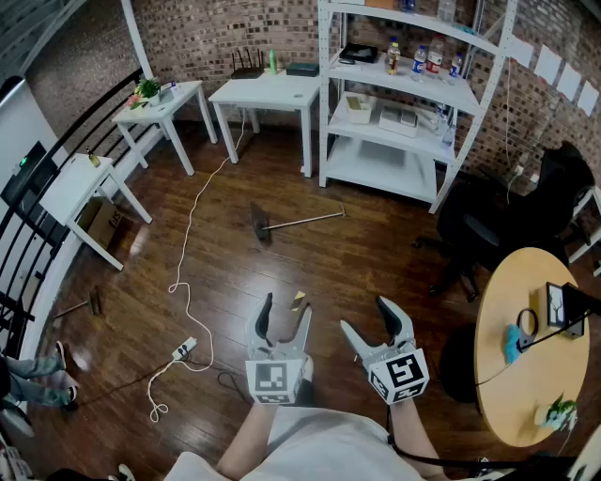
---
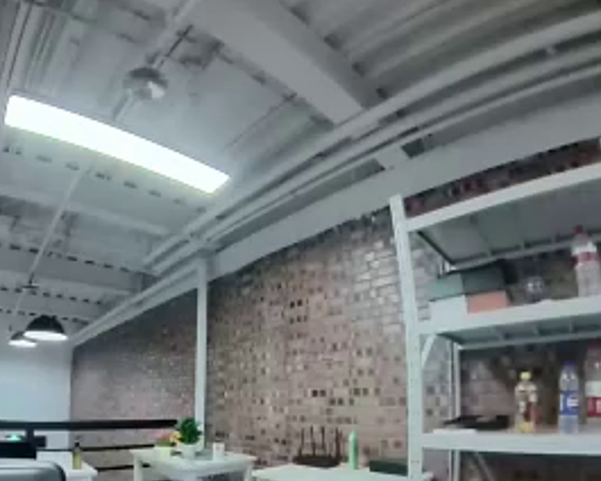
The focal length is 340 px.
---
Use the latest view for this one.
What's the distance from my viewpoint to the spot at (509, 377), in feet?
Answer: 5.0 feet.
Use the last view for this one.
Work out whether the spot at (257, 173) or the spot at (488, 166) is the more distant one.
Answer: The spot at (257, 173).
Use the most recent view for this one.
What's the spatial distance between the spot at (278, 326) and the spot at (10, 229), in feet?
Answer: 8.4 feet.
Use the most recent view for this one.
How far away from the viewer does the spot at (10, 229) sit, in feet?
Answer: 8.2 feet.
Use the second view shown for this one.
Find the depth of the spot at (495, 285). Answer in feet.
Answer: 3.9 feet.
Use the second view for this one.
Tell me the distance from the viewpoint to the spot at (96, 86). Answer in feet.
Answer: 6.2 feet.
